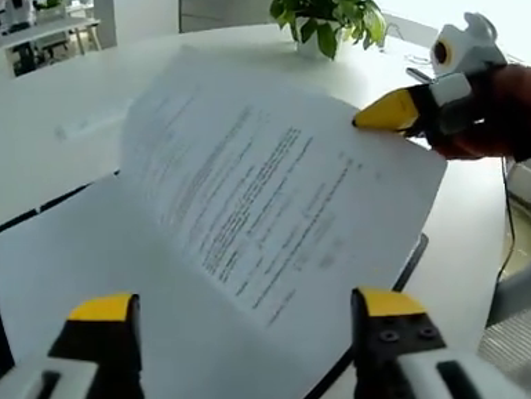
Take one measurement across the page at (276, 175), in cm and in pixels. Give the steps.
Real span ≈ 17.5 cm
Endpoints: (205, 273), (333, 98)
Span in the image = √((333 - 205)² + (273 - 98)²) = 217 px
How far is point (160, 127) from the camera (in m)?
0.301
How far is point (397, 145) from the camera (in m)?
0.190
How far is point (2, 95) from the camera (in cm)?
57.7
